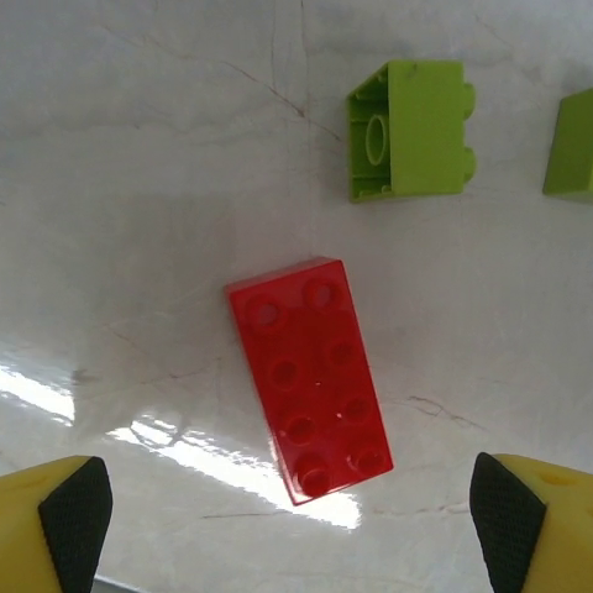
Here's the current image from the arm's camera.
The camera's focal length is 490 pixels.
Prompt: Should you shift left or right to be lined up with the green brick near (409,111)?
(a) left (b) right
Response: b

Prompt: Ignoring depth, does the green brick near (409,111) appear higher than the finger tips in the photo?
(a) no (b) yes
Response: b

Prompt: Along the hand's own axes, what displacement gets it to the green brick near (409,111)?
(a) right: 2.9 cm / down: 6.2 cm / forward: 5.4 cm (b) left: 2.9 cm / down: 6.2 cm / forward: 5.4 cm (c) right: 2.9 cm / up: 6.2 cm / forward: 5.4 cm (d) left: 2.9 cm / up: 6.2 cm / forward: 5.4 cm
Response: c

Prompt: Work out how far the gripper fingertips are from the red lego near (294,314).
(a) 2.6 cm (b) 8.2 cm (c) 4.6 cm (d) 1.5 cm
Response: c

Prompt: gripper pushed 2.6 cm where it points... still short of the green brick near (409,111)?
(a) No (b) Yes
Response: b

